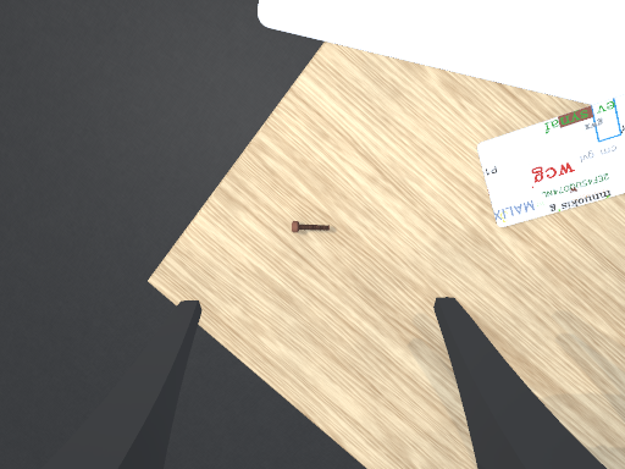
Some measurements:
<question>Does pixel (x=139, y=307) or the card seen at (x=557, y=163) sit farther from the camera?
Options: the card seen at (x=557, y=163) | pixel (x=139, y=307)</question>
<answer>pixel (x=139, y=307)</answer>
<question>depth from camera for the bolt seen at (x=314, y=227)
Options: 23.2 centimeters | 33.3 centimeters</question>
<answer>23.2 centimeters</answer>
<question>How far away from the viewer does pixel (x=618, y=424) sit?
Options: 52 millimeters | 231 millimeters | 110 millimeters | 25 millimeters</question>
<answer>231 millimeters</answer>
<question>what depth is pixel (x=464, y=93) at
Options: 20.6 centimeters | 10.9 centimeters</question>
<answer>20.6 centimeters</answer>
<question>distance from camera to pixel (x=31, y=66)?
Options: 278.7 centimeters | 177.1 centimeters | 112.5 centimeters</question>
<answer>112.5 centimeters</answer>
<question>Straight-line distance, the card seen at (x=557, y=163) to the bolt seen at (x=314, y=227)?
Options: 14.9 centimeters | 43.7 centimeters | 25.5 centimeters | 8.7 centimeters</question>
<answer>14.9 centimeters</answer>
